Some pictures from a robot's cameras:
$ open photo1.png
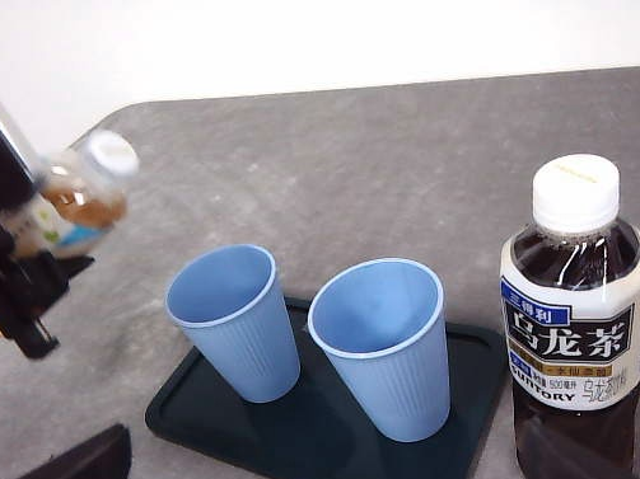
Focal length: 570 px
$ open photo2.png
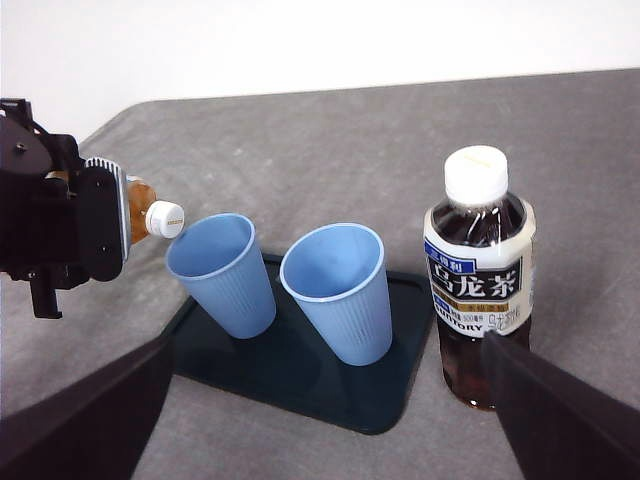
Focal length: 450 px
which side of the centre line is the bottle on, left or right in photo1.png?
Right.
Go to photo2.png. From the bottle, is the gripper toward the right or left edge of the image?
Left.
